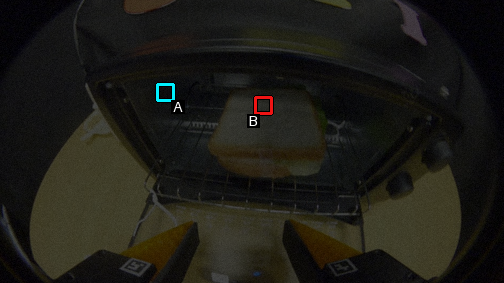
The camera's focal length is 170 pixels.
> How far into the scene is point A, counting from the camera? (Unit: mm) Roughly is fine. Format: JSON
{"answer_mm": 177}
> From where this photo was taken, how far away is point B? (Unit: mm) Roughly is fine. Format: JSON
{"answer_mm": 174}
